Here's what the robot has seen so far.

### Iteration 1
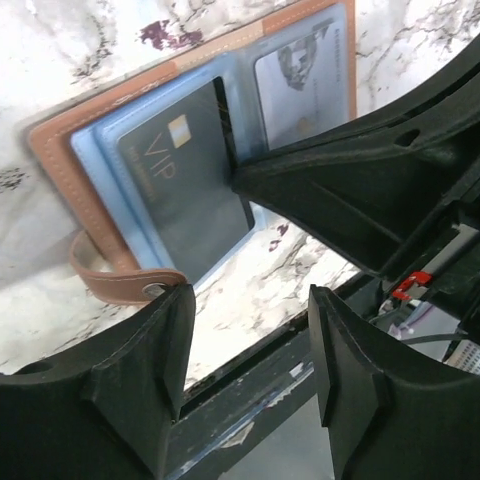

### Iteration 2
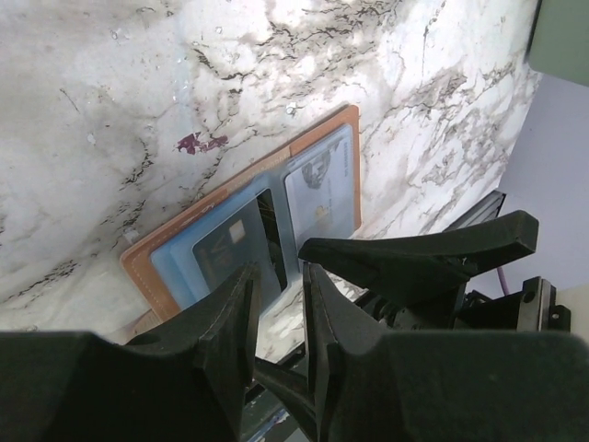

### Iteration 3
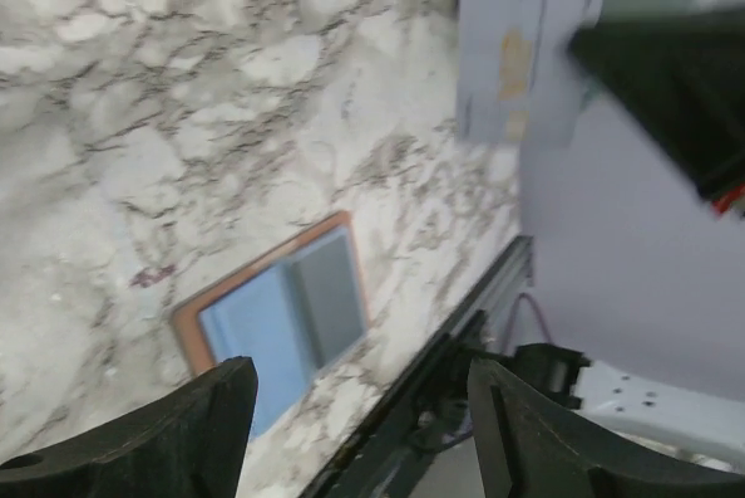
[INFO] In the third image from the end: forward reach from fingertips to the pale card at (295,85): 10 centimetres.
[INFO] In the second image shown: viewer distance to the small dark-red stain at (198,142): 16 centimetres.
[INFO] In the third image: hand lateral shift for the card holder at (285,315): Left: 6 centimetres.
